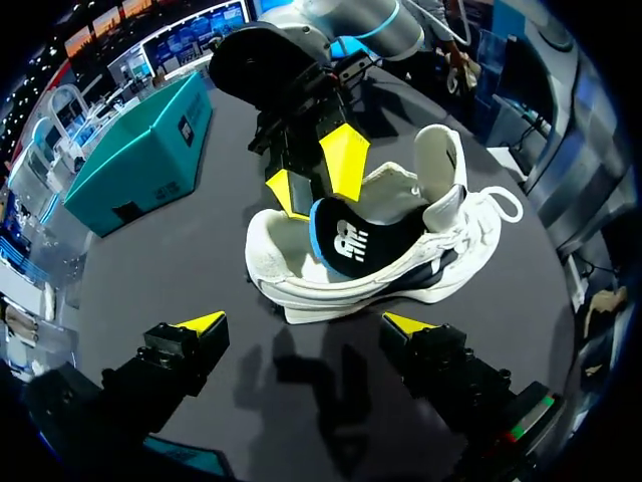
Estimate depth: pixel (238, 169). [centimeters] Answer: 33.2 cm
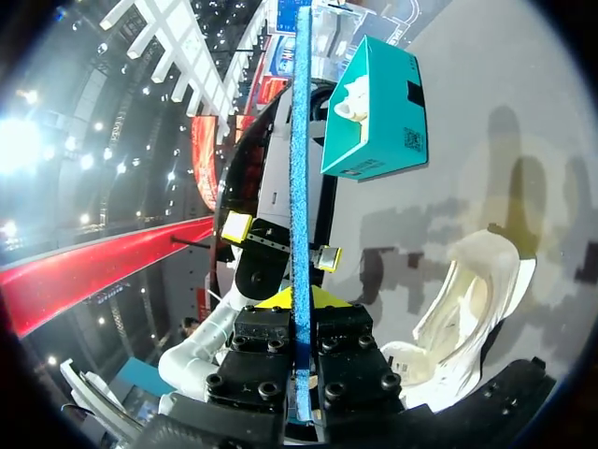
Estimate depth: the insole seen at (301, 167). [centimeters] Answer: 7.7 cm
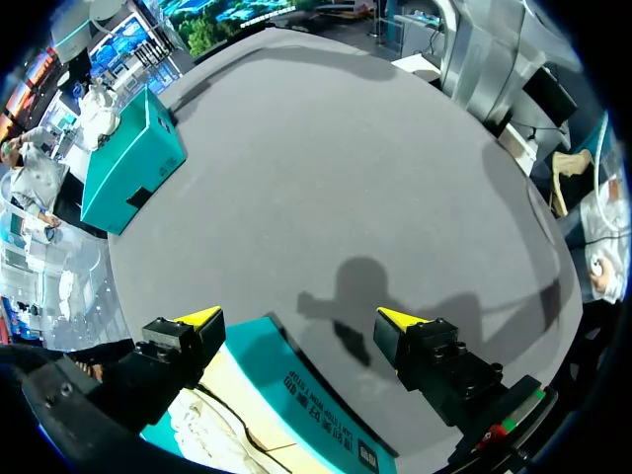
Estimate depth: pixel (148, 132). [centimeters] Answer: 28.6 cm
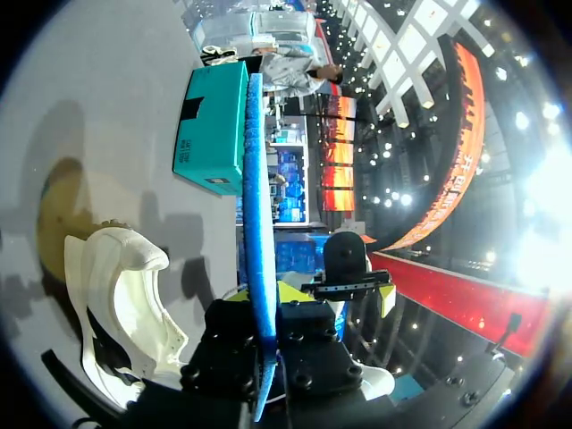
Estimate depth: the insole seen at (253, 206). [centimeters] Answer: 6.4 cm
